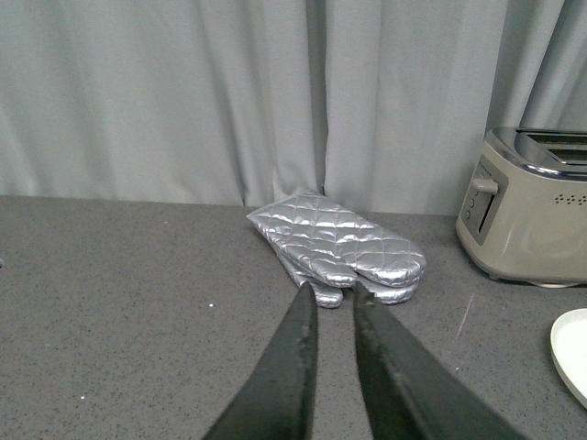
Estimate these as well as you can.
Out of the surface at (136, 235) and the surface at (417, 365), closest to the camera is the surface at (417, 365).
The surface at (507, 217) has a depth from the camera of 48 cm.
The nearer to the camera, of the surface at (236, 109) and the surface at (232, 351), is the surface at (232, 351).
